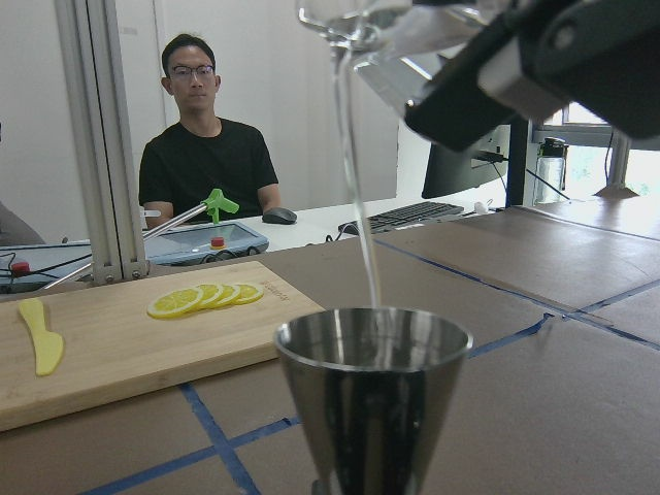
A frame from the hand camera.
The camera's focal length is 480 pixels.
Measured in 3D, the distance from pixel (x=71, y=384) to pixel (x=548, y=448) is 35 cm.
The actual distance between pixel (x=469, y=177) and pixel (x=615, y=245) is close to 41 cm.
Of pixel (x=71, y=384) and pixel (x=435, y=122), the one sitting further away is pixel (x=71, y=384).
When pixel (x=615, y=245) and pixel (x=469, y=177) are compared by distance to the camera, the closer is pixel (x=615, y=245).
